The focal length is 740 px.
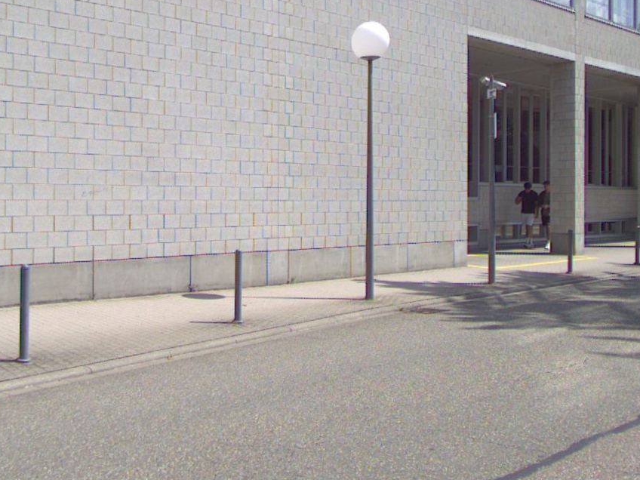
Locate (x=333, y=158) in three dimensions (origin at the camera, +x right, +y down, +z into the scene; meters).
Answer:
(0.20, -1.41, 13.49)

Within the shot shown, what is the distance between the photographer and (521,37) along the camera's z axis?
59.8 feet

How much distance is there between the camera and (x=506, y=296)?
458 inches

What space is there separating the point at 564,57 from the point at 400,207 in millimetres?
7911

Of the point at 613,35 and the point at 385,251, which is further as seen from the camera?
the point at 613,35

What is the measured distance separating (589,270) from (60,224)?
34.9 ft

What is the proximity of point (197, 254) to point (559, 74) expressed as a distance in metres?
12.7

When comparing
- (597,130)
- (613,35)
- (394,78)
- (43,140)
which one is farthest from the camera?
(597,130)

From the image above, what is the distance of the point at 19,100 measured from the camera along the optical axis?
350 inches

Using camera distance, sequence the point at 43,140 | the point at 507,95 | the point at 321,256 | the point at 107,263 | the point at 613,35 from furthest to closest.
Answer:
the point at 507,95
the point at 613,35
the point at 321,256
the point at 107,263
the point at 43,140

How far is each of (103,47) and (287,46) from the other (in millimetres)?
3626

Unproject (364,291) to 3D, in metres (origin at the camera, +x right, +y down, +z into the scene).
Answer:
(0.60, 0.71, 11.27)

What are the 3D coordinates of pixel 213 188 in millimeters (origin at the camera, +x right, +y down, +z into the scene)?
(-1661, -765, 11422)

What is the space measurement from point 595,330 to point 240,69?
614 centimetres

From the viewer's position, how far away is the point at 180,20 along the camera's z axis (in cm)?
1077

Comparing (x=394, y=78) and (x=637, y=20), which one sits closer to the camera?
(x=394, y=78)

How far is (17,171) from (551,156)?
15.2m

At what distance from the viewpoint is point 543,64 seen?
67.0ft

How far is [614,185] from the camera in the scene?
2881cm

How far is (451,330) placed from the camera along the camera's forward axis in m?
8.72

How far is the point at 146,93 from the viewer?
34.0ft

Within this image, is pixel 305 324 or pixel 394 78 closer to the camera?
pixel 305 324

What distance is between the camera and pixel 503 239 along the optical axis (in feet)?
74.0
